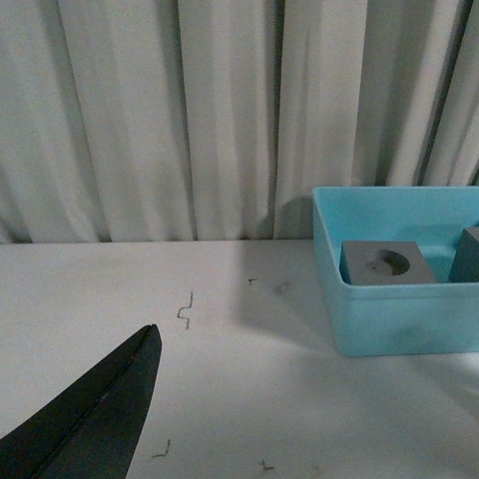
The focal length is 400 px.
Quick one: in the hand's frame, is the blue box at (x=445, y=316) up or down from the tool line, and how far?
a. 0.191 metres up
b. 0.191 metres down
b
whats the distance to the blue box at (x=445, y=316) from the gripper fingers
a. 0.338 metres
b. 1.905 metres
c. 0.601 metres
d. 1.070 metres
a
